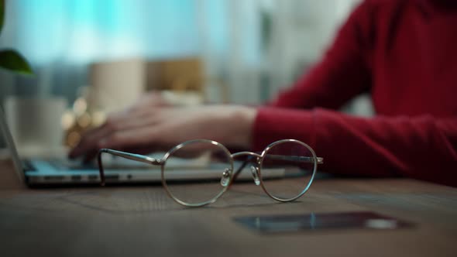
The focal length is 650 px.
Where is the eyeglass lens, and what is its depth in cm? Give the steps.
Position in the image: (197, 172)
Opposite edges: (165, 185), (231, 158)
Span in the image = sqrt((231 - 165)^2 + (185 - 158)^2) = 71 px
Actual span ≈ 5.6 cm
Depth = focal length * actual span / span in the image = 650 * 5.6 / 71 = 51.3 cm
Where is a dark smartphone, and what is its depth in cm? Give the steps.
Position in the image: (321, 222)
Opposite edges: (235, 221), (411, 224)
Span in the image = sqrt((411 - 235)^2 + (224 - 221)^2) = 176 px
Actual span ≈ 10.9 cm
Depth = focal length * actual span / span in the image = 650 * 10.9 / 176 = 40.3 cm
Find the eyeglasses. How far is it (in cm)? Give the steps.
Position in the image: (217, 169)
Opposite edges: (99, 169), (322, 162)
Span in the image = sqrt((322 - 99)^2 + (169 - 162)^2) = 223 px
Actual span ≈ 17.5 cm
Depth = focal length * actual span / span in the image = 650 * 17.5 / 223 = 51.0 cm
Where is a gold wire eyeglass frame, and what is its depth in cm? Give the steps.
Position in the image: (227, 172)
Opposite edges: (98, 166), (321, 162)
Span in the image = sqrt((321 - 98)^2 + (166 - 162)^2) = 223 px
Actual span ≈ 16.6 cm
Depth = focal length * actual span / span in the image = 650 * 16.6 / 223 = 48.4 cm
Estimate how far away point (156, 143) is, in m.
0.678
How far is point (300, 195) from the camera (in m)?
0.487
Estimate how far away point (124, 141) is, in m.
0.682
